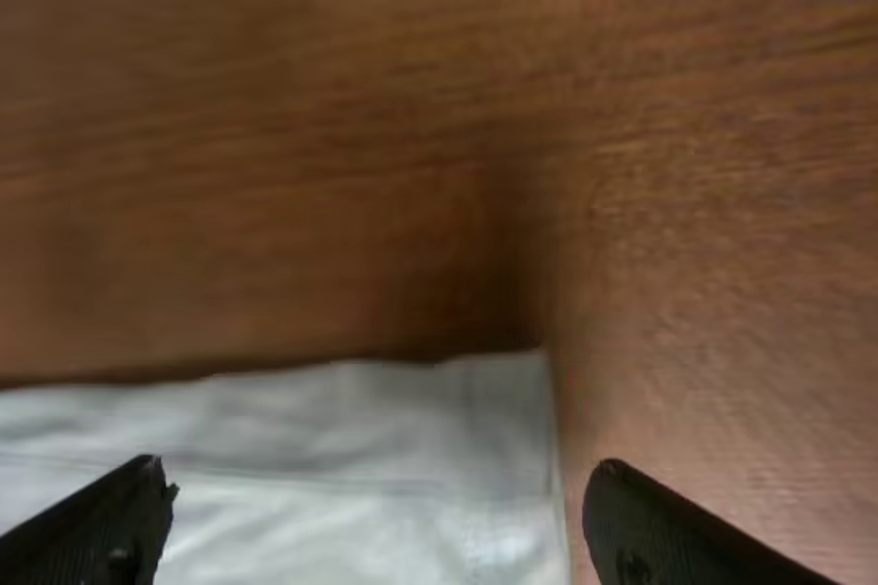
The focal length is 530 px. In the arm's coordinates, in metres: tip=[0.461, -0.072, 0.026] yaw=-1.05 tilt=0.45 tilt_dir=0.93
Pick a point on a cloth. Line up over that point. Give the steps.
Cloth: pixel (361, 470)
Where the gripper would land: (401, 437)
Error right in the picture ≈ -0.010 m
Error up in the picture ≈ -0.009 m
Picture right, in the arm's axes = (cos(yaw), sin(yaw)) = (cos(-1.05), sin(-1.05)) = (0.498, -0.867)
Picture up, in the arm's axes = (-sin(yaw), cos(yaw)) = (0.867, 0.498)
Move = error right · picture right + error up · picture up = -0.010 · (0.498, -0.867) + (-0.009) · (0.867, 0.498) = (-0.013, 0.004) m
Target = tip + move = (0.461, -0.072) + (-0.013, 0.004) = (0.448, -0.068) m
Distance to move = √((-0.013)² + 0.004²) = 0.014 m
Already lined up (within 0.02 m)? 0.014 < 0.02, so yes
